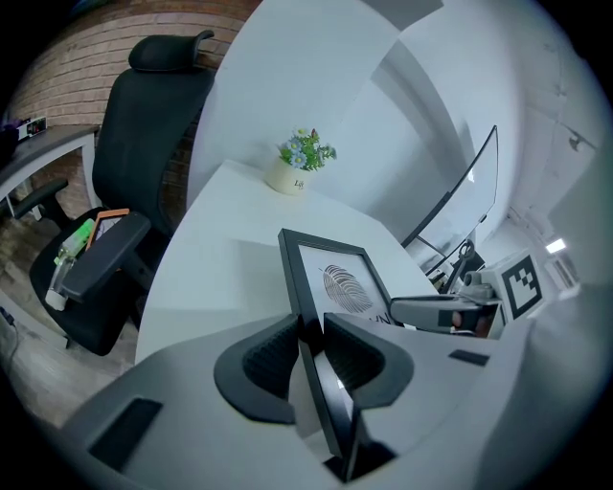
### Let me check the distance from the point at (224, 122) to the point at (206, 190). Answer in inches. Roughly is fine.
11 inches

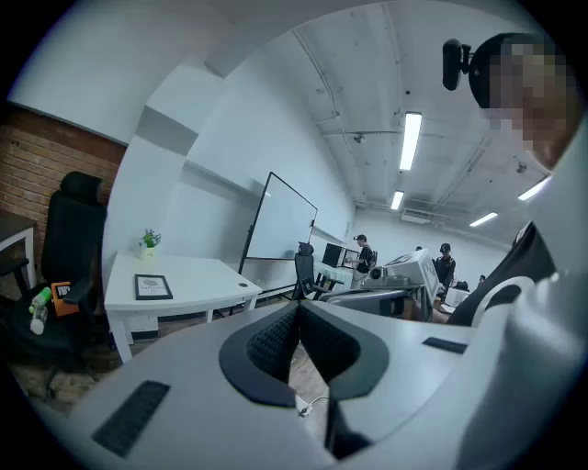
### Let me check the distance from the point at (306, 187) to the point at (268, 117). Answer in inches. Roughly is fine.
47 inches

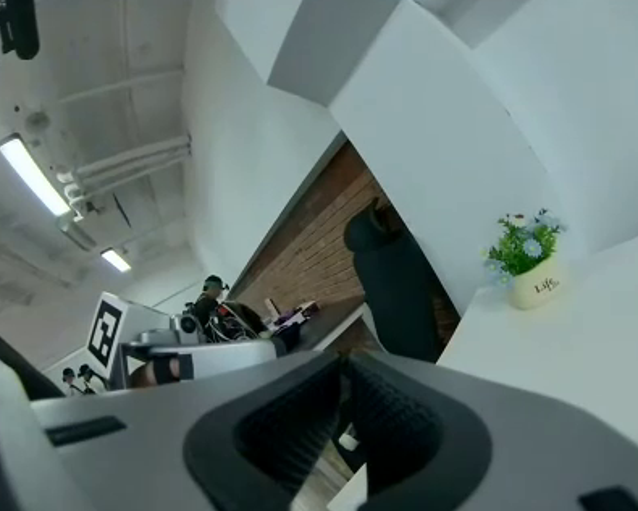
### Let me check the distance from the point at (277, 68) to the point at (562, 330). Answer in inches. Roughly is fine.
36 inches

